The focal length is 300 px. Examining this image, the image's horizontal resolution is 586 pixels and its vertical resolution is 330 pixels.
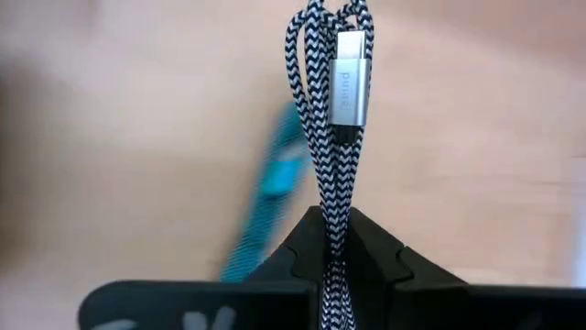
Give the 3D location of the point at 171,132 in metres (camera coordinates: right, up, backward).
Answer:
(-0.064, 0.018, -0.152)

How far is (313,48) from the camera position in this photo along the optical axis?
0.258 ft

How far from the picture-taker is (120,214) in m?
0.15

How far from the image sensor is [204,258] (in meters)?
0.17

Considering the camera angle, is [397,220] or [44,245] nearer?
[44,245]

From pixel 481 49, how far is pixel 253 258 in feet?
0.61

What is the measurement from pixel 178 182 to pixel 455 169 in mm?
169

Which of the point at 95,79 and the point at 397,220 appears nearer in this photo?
the point at 95,79

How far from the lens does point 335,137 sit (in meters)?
0.08

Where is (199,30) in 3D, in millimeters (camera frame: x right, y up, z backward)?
(-48, 69, -147)

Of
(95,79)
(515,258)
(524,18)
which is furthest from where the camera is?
(515,258)

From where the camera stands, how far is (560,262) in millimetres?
223

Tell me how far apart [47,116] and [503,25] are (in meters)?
0.26

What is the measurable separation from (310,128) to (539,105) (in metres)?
0.20

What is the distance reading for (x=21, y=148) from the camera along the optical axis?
14.0 centimetres

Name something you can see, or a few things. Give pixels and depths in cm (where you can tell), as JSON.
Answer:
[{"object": "black-and-white braided cable", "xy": [322, 109]}, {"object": "silver plug", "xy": [348, 87], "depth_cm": 7.9}]

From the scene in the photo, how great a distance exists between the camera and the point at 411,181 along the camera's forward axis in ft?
0.61

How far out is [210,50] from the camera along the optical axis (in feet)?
0.49
